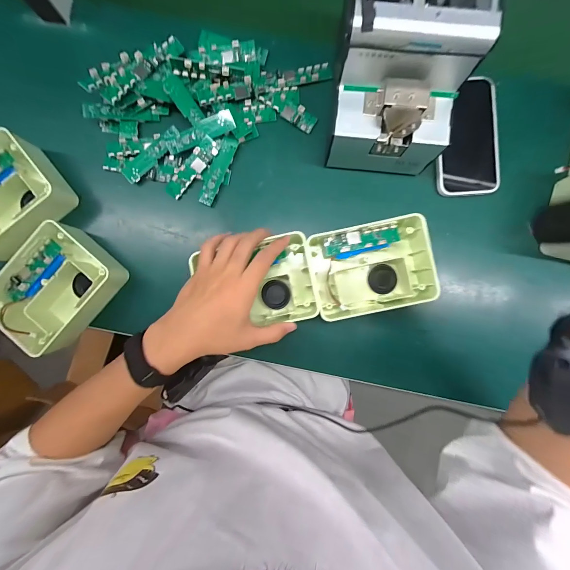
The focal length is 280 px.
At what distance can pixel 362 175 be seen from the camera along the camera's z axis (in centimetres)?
37.8

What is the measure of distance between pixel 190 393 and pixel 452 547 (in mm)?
383

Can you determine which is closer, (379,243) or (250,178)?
(379,243)

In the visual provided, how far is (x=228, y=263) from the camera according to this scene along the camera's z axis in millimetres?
309

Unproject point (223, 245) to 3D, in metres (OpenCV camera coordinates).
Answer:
(-0.069, -0.045, 0.320)

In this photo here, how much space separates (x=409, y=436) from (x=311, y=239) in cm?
36.2

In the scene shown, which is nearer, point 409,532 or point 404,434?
point 409,532

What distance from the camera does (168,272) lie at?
0.417m

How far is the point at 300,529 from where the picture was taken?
210 millimetres

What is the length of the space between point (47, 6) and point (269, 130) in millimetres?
322

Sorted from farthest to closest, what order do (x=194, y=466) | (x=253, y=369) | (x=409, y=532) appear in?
(x=253, y=369) → (x=194, y=466) → (x=409, y=532)

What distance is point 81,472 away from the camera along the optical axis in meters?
0.302

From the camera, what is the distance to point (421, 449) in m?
0.442

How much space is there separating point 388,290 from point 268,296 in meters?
0.158

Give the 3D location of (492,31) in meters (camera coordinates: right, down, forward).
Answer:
(0.172, -0.211, 0.236)

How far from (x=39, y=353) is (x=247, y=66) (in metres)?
0.442

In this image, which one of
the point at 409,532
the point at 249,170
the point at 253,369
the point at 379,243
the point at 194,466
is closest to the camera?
the point at 409,532

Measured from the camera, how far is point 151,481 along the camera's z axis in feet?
0.848

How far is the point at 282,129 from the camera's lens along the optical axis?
38.3 centimetres

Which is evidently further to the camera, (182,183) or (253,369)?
(253,369)

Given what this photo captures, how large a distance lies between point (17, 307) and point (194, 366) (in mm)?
248

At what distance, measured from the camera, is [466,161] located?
14.76 inches

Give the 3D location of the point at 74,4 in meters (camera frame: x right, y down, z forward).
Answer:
(-0.291, -0.389, 0.392)
